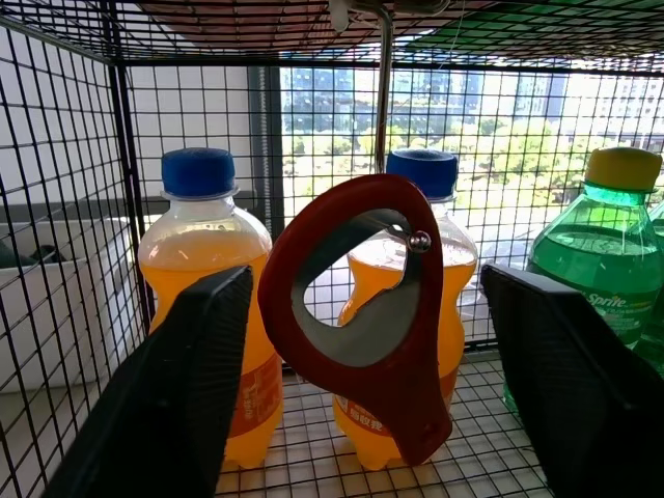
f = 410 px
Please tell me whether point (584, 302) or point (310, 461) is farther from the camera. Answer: For point (584, 302) versus point (310, 461), the deeper object is point (310, 461).
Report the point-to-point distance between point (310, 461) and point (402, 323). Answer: The 3D distance between point (310, 461) and point (402, 323) comes to 16.6 cm.
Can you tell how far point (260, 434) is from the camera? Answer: The photo places point (260, 434) at a depth of 21.4 cm.
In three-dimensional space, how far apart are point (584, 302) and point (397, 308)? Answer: In the real scene, point (584, 302) and point (397, 308) are separated by 4.4 cm, point to point.
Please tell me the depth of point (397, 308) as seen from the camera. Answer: The camera's distance to point (397, 308) comes out to 10.5 cm.
